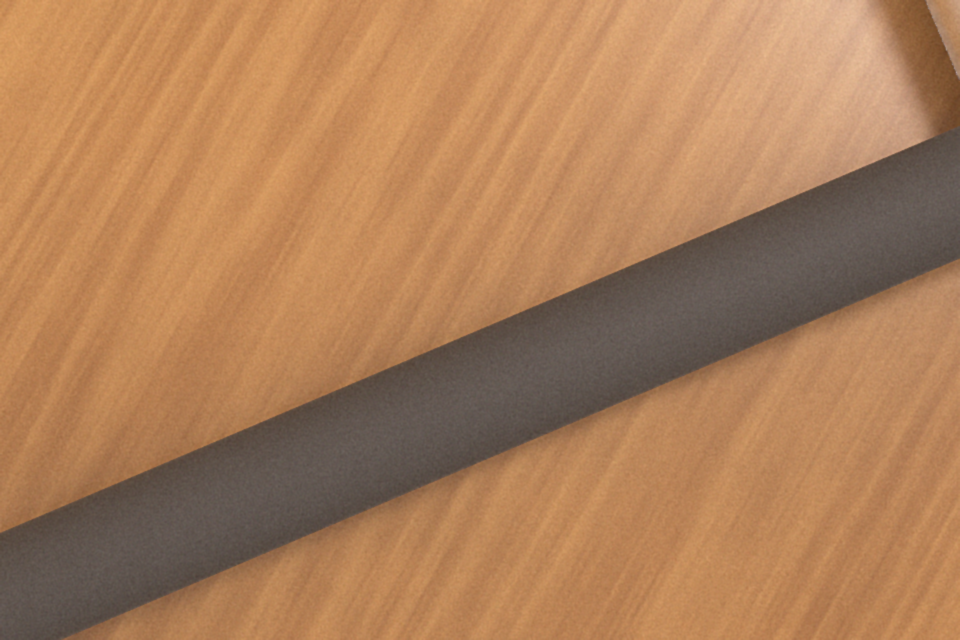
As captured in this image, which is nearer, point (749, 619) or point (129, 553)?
point (129, 553)

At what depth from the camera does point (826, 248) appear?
357mm

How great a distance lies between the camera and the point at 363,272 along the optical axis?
1.256ft

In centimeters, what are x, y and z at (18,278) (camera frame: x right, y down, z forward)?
(-9.8, -0.9, 38.3)

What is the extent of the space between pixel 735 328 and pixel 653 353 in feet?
0.056

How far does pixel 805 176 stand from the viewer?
1.256 feet

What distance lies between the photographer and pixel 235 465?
0.359 metres

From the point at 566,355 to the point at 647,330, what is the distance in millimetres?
17

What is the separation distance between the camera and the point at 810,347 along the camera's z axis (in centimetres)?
38.2

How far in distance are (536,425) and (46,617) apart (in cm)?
10.4

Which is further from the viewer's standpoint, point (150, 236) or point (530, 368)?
point (150, 236)

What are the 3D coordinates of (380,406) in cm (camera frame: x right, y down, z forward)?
(-2.0, 1.7, 35.9)

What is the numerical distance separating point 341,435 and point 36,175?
0.089 m

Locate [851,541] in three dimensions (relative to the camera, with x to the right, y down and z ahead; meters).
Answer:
(0.079, 0.047, 0.382)

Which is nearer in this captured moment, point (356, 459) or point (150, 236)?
point (356, 459)

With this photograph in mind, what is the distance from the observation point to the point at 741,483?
1.254 feet

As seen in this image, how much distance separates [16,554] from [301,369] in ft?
0.227

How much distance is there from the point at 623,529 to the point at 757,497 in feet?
0.096

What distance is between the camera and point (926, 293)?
38.2 cm

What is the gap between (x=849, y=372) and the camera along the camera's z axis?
382mm

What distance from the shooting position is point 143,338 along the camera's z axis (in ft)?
1.256
